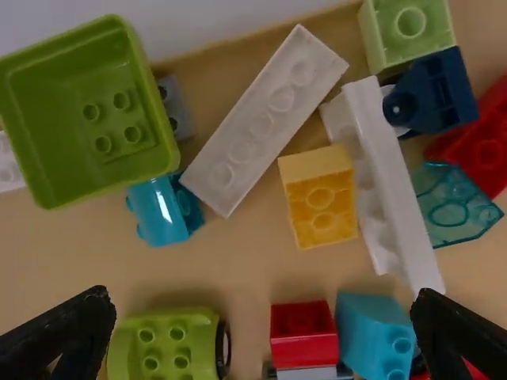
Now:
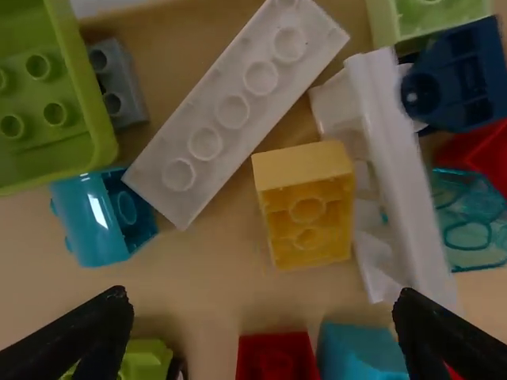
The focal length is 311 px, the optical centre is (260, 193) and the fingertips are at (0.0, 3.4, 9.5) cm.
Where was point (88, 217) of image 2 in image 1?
[156, 209]
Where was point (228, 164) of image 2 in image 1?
[259, 165]
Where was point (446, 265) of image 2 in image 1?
[430, 243]
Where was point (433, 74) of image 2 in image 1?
[412, 92]
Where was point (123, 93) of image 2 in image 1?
[179, 116]
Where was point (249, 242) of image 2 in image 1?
[278, 226]
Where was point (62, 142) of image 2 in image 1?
[137, 154]
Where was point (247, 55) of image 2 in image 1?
[271, 83]
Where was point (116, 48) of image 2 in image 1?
[175, 83]
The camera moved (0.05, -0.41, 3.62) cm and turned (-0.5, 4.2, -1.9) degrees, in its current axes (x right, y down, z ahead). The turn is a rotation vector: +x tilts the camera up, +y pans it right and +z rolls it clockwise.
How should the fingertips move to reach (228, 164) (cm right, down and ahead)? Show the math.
Match in image 1: (259, 165)
Lens distortion: small
Without the rotation = (259, 165) rotated by (0.5, -4.2, 1.9) degrees = (237, 162)
Disparity in x = 237 - 228 = 9 px, too small to triangulate
Estimated depth ≈ 12.0 cm
Right of the camera = (x - centre x) * depth / focal length = (228 - 260) * 12.0 / 311 = -1.2 cm
Down from the camera = (y - centre y) * depth / focal length = (164 - 193) * 12.0 / 311 = -1.1 cm
Offset = (right, down, depth) - fingertips = (-1.2, -1.1, 12.0) - (0.0, 3.4, 9.5) = (-1.2, -4.5, 2.5) cm
Would the fingertips close on that exact spot? no
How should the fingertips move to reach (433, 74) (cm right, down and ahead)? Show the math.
Match in image 1: (412, 92)
Lens distortion: small
Without the rotation = (412, 92) rotated by (0.5, -4.2, 1.9) degrees = (388, 97)
Disparity in x = 388 - 433 = -45 px
Pixels from centre = 388 - 260 = 128 px
Depth = (focal length * move right - pixels from centre * move ahead) / disparity = (311 * 0.05 - 128 * 3.62) / (-45) = (15.55 - 463.36) / (-45) = -447.81 / (-45) = 10.0 cm
Right of the camera = (x - centre x) * depth / focal length = (433 - 260) * 10.0 / 311 = 5.6 cm
Down from the camera = (y - centre y) * depth / focal length = (74 - 193) * 10.0 / 311 = -3.8 cm
Offset = (right, down, depth) - fingertips = (5.6, -3.8, 10.0) - (0.0, 3.4, 9.5) = (5.6, -7.2, 0.5) cm
Would the fingertips close on that exact spot? no
